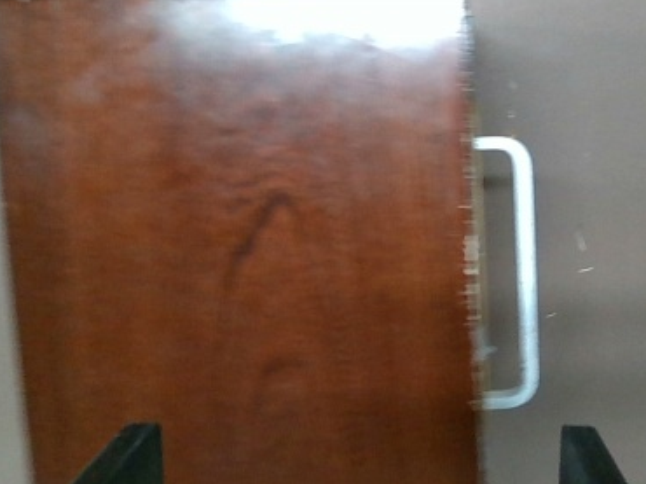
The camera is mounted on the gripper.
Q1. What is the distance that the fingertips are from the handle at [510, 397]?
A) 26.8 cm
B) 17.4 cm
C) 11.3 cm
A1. A

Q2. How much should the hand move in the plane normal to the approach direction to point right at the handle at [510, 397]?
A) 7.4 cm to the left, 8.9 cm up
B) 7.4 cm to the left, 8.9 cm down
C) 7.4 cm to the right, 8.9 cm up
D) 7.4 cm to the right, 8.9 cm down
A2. D

